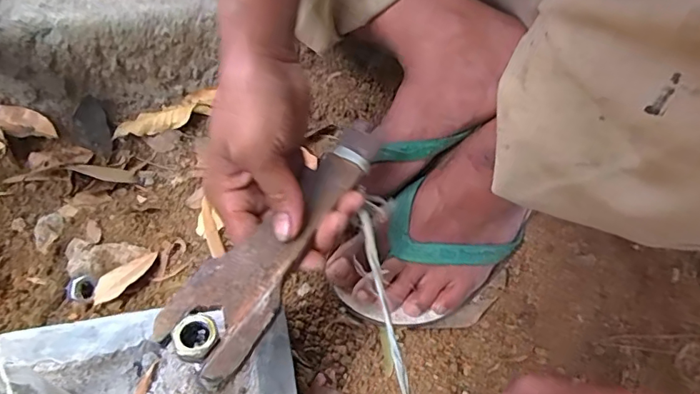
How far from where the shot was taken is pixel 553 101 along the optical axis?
0.718 ft

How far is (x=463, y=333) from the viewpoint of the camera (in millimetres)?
423

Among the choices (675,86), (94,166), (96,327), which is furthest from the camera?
(94,166)

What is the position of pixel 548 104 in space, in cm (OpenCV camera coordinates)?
(8.7, -4.0, 22.1)

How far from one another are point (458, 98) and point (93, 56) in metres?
0.359

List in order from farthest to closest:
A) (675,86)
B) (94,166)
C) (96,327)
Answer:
(94,166) → (96,327) → (675,86)

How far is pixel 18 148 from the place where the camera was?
19.95 inches

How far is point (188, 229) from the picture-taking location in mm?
476

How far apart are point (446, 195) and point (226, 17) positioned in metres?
0.220

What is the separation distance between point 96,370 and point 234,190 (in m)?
0.149

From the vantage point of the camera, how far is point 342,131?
54.4cm

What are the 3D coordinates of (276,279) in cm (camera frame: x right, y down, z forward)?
(-4.3, 4.9, 30.0)

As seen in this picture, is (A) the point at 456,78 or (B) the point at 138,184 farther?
(B) the point at 138,184

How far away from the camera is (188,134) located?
21.36 inches

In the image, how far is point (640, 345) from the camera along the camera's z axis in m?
0.407

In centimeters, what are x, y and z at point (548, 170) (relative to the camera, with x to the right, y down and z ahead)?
(9.0, -1.2, 23.0)

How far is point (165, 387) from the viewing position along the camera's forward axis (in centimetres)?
32.6

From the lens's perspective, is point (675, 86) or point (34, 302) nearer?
point (675, 86)

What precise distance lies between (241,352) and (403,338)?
0.598 ft

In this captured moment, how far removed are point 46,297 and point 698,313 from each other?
0.546m

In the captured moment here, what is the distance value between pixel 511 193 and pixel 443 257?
0.162 metres

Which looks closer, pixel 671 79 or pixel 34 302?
pixel 671 79

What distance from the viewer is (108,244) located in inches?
17.96
